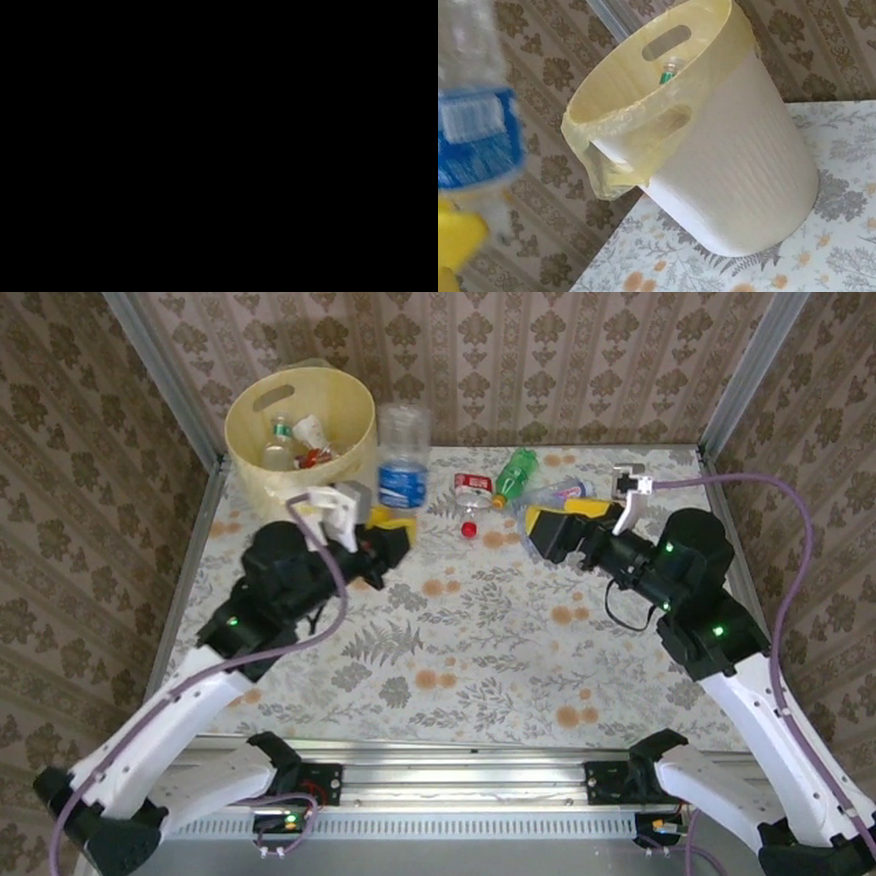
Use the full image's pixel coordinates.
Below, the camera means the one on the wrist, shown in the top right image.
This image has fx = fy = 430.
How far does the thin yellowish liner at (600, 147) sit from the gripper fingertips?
41.4 cm
